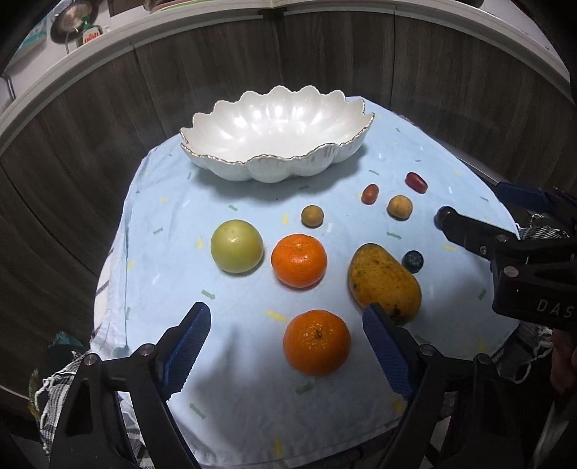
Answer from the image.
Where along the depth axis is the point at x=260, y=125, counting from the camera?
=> Looks like 0.37m.
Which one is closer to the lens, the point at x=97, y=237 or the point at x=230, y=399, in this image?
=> The point at x=230, y=399, it seems.
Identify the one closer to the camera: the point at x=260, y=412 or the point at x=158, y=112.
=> That's the point at x=260, y=412.
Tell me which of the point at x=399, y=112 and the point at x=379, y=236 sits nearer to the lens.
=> The point at x=379, y=236, by the look of it.
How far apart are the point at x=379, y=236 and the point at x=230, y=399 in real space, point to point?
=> Around 0.20m, point to point.
